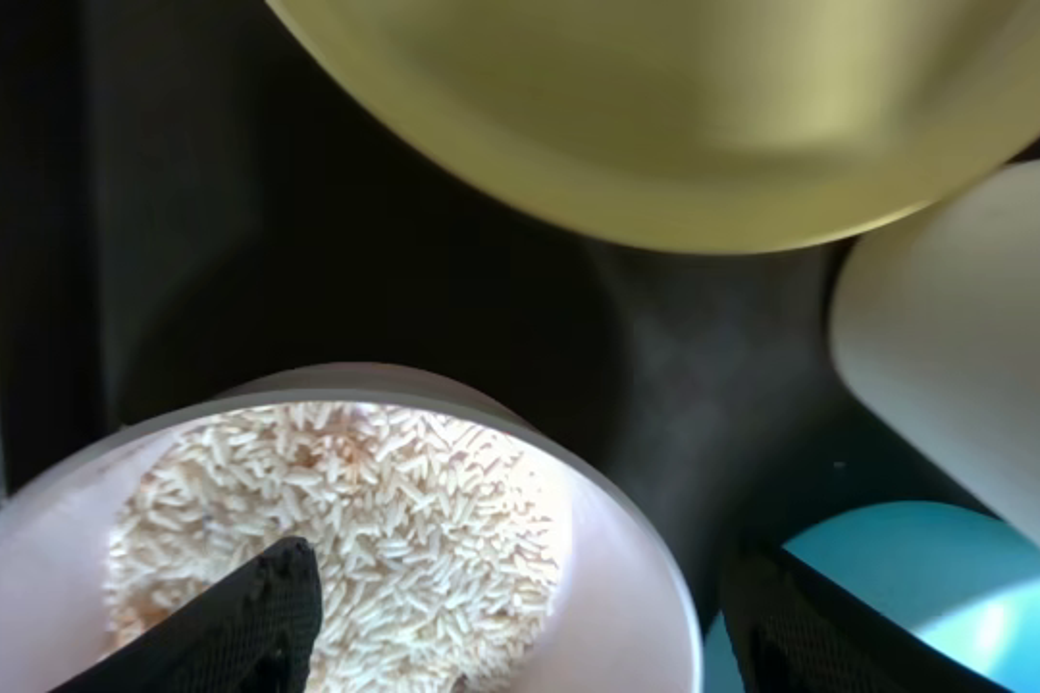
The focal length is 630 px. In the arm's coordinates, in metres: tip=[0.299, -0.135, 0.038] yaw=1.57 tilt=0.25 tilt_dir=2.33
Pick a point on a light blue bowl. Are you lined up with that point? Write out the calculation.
Light blue bowl: pixel (931, 561)
Where the gripper would land: (478, 460)
Gap right in the picture ≈ 0.087 m
Gap up in the picture ≈ -0.016 m
Picture right, in the arm's axes = (cos(yaw), sin(yaw)) = (cos(1.57), sin(1.57)) = (0.001, 1.000)
Picture up, in the arm's axes = (-sin(yaw), cos(yaw)) = (-1.000, 0.001)
Move = gap right × picture right + gap up × picture up = 0.087 × (0.001, 1.000) + (-0.016) × (-1.000, 0.001) = (0.016, 0.087) m
New position = tip + move = (0.299, -0.135) + (0.016, 0.087) = (0.315, -0.048) m
Distance to move = √(0.016² + 0.087²) = 0.088 m
Lined up (within 0.02 m)? 0.088 ≥ 0.02, so no
